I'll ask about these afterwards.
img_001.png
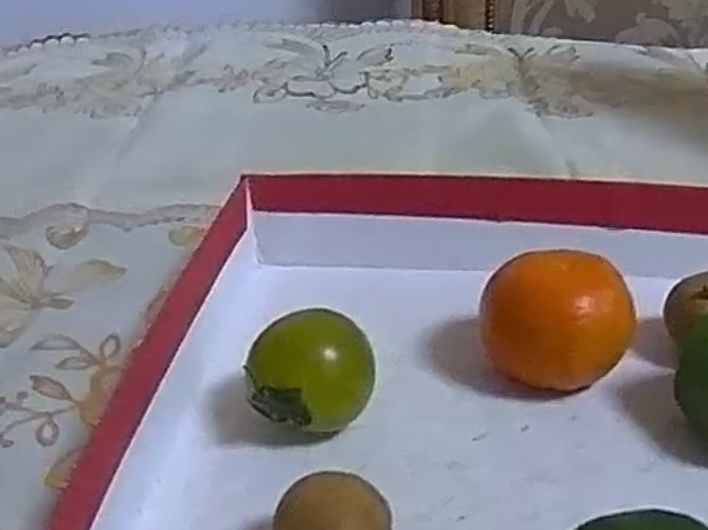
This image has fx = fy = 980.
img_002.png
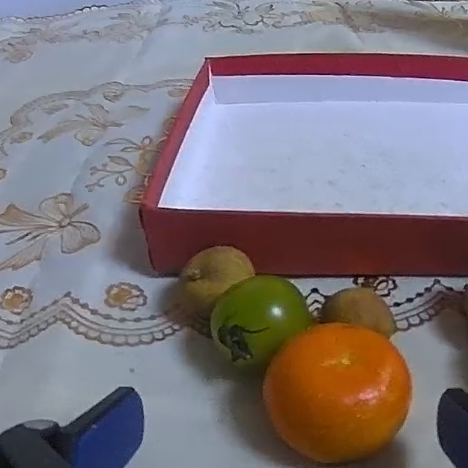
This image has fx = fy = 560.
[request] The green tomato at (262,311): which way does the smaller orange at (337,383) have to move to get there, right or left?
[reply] left
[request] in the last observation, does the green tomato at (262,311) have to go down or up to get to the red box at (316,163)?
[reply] up
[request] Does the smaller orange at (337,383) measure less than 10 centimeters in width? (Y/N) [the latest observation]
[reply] Y
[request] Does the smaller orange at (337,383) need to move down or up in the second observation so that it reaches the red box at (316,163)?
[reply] up
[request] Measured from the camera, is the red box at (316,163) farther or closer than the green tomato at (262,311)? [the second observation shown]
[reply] farther
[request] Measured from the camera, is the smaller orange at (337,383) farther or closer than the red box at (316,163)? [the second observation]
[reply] closer
